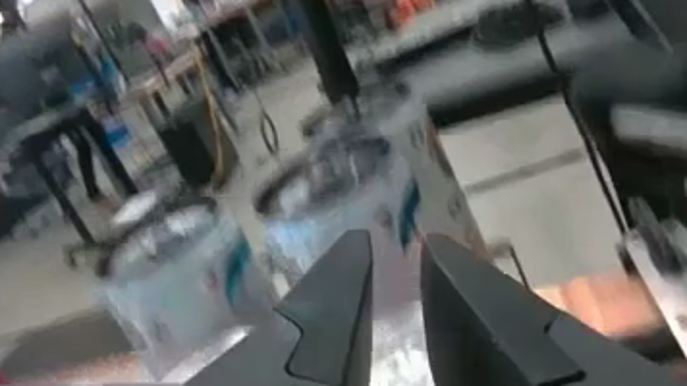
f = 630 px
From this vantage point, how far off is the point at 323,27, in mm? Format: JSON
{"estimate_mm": 861}

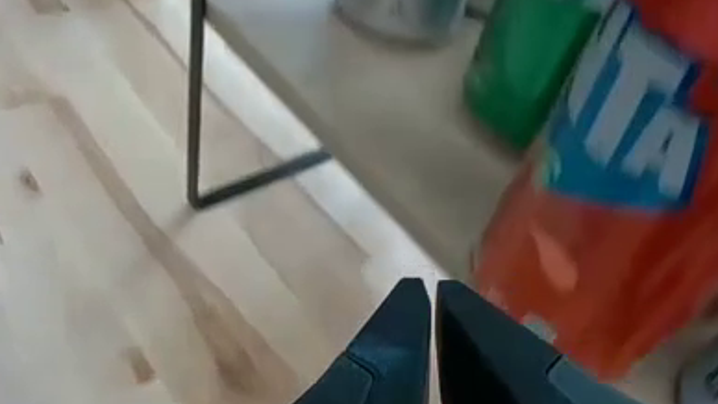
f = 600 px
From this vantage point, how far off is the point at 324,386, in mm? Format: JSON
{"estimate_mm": 67}

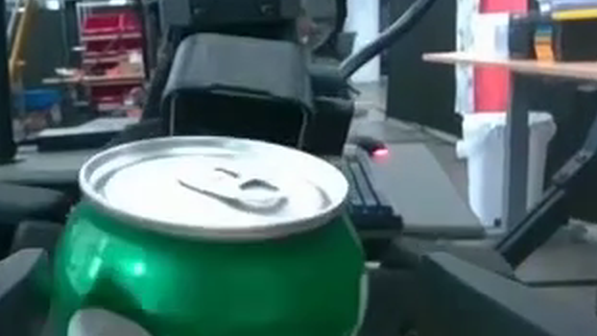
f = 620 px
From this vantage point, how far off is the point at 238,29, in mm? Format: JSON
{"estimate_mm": 256}

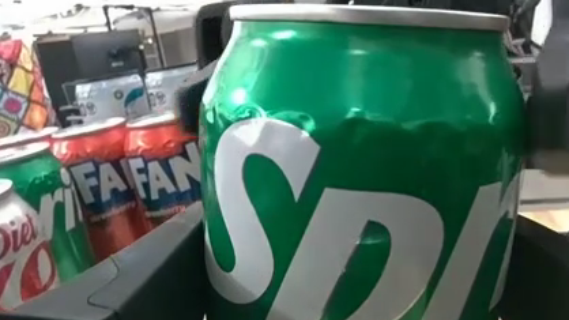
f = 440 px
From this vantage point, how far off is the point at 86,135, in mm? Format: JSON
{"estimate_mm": 326}

